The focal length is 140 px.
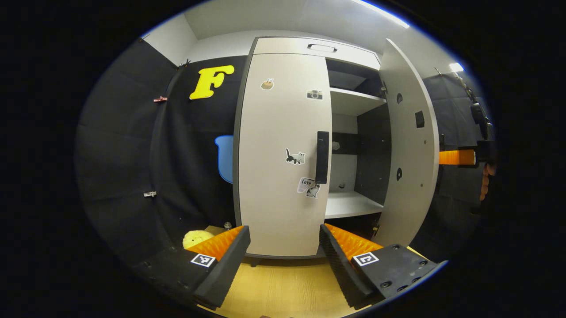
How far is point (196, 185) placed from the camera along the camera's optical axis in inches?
29.41

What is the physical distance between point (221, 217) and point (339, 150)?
84.5cm

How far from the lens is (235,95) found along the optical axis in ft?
2.39

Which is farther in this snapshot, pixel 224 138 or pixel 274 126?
pixel 224 138

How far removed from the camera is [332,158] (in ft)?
2.21

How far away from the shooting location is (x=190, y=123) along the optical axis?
70.2 centimetres

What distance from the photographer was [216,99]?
0.71 meters

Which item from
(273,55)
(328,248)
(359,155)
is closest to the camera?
(328,248)

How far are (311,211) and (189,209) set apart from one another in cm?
82.8

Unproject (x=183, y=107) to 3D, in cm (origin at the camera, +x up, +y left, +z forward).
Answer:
(38.2, 62.7, 67.9)

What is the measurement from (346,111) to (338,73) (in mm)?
209

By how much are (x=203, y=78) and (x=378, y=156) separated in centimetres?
111.9

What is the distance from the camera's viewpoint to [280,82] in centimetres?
35.5

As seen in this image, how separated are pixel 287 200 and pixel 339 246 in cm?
29.6

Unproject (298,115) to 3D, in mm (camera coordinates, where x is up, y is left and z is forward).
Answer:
(139, -44, 361)

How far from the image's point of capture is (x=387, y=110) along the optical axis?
37.0 centimetres

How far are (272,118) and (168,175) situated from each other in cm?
80.3

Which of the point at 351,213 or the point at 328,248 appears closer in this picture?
the point at 328,248

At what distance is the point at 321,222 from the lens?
1.252ft

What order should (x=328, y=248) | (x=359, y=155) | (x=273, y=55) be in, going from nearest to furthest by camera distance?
1. (x=328, y=248)
2. (x=273, y=55)
3. (x=359, y=155)

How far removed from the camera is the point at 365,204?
470 millimetres

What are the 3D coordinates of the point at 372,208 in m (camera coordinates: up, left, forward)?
(-0.200, -0.338, 0.421)

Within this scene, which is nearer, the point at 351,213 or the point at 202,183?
the point at 351,213
